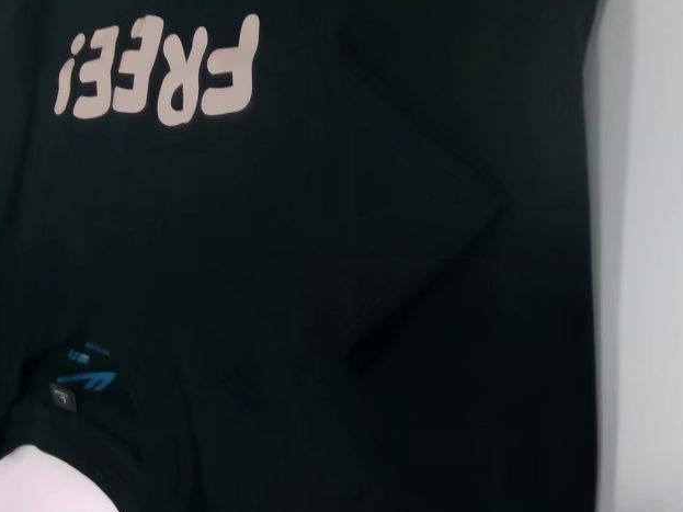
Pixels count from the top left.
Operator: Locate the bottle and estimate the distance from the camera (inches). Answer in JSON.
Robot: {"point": null, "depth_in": null}
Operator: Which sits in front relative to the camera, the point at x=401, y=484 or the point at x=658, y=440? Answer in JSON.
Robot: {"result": "point at x=658, y=440"}
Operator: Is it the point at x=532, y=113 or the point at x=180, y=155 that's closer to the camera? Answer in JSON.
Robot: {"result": "point at x=532, y=113"}
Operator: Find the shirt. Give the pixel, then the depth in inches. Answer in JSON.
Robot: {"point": [318, 266], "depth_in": 11}
